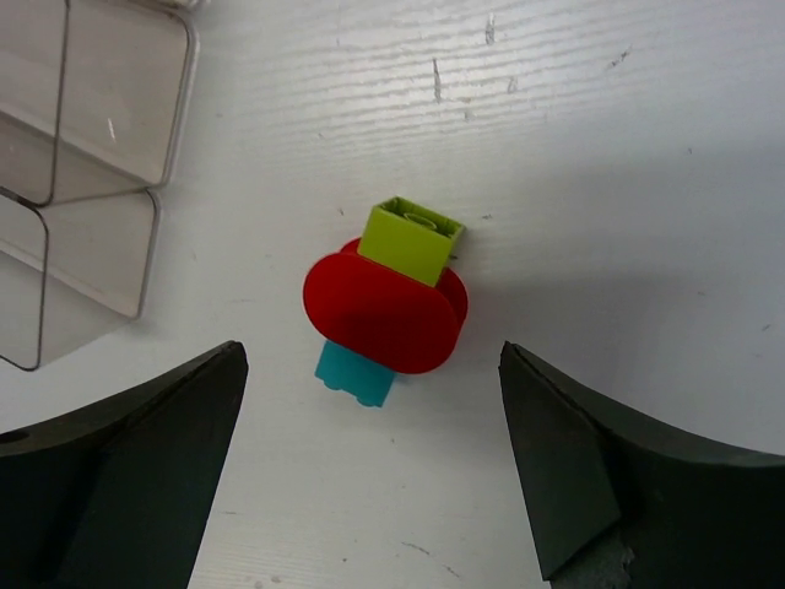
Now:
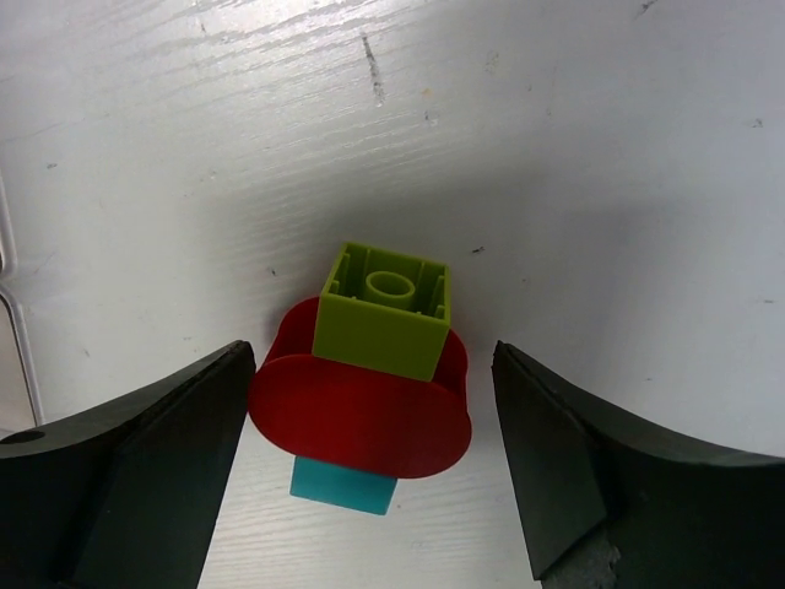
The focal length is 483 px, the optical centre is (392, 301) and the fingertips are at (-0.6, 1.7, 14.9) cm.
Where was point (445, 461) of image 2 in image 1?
[434, 361]
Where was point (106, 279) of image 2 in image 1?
[227, 200]
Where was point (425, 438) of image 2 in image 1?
[422, 336]
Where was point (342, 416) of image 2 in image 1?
[366, 307]
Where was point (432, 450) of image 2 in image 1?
[425, 348]
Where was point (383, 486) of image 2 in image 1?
[383, 377]
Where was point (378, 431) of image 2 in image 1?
[389, 323]
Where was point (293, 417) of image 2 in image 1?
[331, 303]
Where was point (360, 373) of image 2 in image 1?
[385, 272]
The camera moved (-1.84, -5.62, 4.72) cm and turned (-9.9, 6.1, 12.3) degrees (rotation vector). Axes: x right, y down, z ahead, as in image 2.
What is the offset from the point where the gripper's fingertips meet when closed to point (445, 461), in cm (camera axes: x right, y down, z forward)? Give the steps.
Match in image 1: (434, 361)
Lens distortion: small
Corrected for the turn = (434, 361) rotated by (9.9, -6.1, -12.3) degrees = (385, 273)
Parallax in y = 273 - 461 = -188 px
Pixels from centre = 273 - 301 = -28 px
Depth = (focal length × move down - pixels from centre × move ahead) / parallax = (483 × (-5.62) - (-28) × 4.72) / (-188) = (-2714.46 - (-132.16)) / (-188) = -2582.3 / (-188) = 13.7 cm
Right of the camera = (x - centre x) × depth / focal length = (445 - 392) × 13.7 / 483 = 1.5 cm
Down from the camera = (y - centre y) × depth / focal length = (461 - 301) × 13.7 / 483 = 4.5 cm
Offset = (right, down, depth) - fingertips = (1.5, 4.5, 13.7) - (-0.6, 1.7, 14.9) = (2.1, 2.8, -1.2) cm
Between the fingers? maybe
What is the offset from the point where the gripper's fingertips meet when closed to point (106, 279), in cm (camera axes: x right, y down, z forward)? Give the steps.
Match in image 1: (227, 200)
Lens distortion: small
Corrected for the turn = (227, 200) rotated by (9.9, -6.1, -12.3) degrees = (129, 150)
Parallax in y = 150 - 279 = -129 px
Pixels from centre = 150 - 301 = -151 px
Depth = (focal length × move down - pixels from centre × move ahead) / parallax = (483 × (-5.62) - (-151) × 4.72) / (-129) = (-2714.46 - (-712.72)) / (-129) = -2001.74 / (-129) = 15.5 cm
Right of the camera = (x - centre x) × depth / focal length = (106 - 392) × 15.5 / 483 = -9.2 cm
Down from the camera = (y - centre y) × depth / focal length = (279 - 301) × 15.5 / 483 = -0.7 cm
Offset = (right, down, depth) - fingertips = (-9.2, -0.7, 15.5) - (-0.6, 1.7, 14.9) = (-8.6, -2.4, 0.6) cm
Between the fingers? no
